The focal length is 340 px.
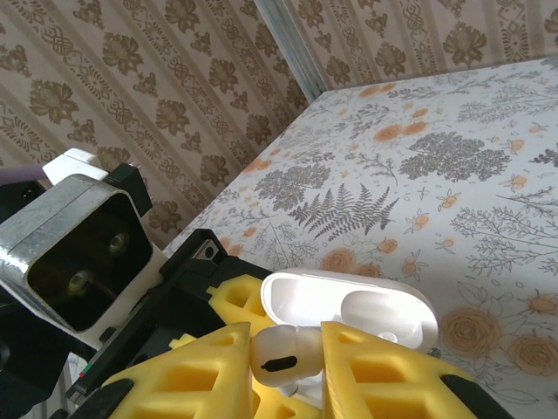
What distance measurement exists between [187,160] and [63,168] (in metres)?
0.57

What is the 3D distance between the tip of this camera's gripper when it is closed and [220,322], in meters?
0.06

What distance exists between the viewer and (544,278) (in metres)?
0.25

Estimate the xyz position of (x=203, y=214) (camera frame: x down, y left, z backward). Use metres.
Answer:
(0.010, 0.147, -0.641)

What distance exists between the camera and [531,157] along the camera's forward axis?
1.103ft

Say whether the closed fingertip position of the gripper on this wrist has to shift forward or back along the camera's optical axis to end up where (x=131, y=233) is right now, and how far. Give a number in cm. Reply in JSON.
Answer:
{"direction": "forward", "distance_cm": 3.4}

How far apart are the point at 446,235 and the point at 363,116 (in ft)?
1.07

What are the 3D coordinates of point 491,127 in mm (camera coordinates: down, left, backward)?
(-96, -247, -398)

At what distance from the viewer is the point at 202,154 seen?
0.71 meters

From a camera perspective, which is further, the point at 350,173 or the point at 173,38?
the point at 173,38

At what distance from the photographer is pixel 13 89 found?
1.703ft

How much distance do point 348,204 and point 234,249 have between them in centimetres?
17.8

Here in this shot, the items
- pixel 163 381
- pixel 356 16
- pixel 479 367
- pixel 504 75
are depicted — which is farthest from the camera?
pixel 356 16

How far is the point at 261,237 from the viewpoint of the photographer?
483mm

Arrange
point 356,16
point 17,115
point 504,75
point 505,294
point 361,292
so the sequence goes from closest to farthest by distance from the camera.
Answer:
point 361,292, point 505,294, point 504,75, point 17,115, point 356,16

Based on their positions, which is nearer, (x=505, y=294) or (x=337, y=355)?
(x=337, y=355)

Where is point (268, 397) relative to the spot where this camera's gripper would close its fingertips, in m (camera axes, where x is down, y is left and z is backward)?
(0.028, 0.006, -0.021)

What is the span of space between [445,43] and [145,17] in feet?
1.72

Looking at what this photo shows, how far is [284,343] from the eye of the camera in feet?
0.28

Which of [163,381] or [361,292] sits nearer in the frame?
[163,381]

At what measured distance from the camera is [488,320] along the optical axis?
0.817 ft

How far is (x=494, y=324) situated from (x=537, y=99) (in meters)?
0.29

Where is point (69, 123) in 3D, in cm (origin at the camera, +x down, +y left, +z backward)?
(-14.4, 35.8, -56.8)

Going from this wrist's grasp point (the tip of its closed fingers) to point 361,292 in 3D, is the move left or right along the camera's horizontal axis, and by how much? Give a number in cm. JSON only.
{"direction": "right", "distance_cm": 2.4}

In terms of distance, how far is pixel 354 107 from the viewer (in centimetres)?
63.3

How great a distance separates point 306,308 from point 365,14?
0.65 metres

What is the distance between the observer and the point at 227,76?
716 mm
